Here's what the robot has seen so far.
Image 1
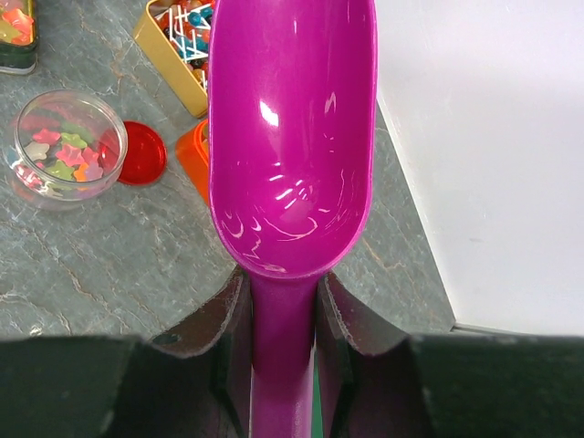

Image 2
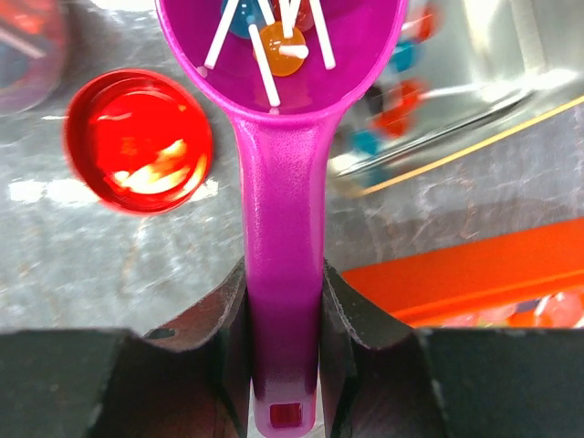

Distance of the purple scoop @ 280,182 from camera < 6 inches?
Yes.
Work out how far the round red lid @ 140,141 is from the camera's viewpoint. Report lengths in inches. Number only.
6.7
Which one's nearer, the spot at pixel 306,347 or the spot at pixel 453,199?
spot at pixel 306,347
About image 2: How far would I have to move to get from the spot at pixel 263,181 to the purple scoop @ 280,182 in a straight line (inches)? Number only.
0.2
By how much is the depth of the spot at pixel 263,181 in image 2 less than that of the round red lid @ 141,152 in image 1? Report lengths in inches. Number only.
10.7
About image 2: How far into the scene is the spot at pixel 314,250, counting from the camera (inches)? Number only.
4.1
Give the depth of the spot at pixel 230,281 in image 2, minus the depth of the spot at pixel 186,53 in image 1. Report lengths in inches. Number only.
-10.8
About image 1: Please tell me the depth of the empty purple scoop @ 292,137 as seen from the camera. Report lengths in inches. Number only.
5.3
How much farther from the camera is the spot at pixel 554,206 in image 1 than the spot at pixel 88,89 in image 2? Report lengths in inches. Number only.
14.9
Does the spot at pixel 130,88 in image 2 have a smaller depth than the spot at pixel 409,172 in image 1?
Yes.
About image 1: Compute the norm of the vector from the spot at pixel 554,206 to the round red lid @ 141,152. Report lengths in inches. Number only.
22.7
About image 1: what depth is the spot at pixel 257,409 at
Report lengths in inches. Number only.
5.1
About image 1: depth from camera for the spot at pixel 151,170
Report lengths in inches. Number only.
14.5
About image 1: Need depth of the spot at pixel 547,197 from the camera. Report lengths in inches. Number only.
20.9
